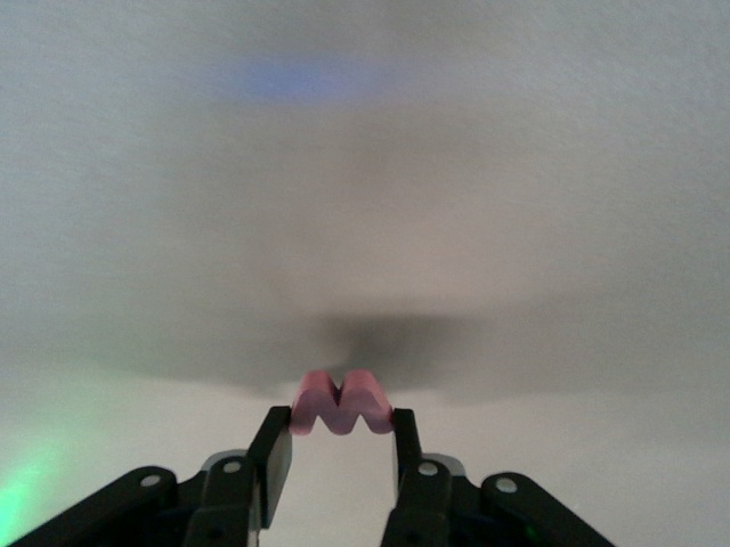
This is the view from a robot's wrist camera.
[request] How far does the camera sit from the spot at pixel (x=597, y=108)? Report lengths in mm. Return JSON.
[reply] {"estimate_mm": 100}
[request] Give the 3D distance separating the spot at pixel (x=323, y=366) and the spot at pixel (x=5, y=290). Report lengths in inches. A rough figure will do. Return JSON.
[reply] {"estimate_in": 5}
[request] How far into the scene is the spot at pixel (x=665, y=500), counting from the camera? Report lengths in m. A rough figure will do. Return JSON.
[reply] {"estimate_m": 0.22}
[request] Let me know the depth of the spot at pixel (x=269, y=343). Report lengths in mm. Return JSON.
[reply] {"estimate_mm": 162}
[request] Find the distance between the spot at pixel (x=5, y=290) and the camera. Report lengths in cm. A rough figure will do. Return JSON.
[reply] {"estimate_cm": 15}
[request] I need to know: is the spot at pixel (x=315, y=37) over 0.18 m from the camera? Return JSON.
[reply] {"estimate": false}
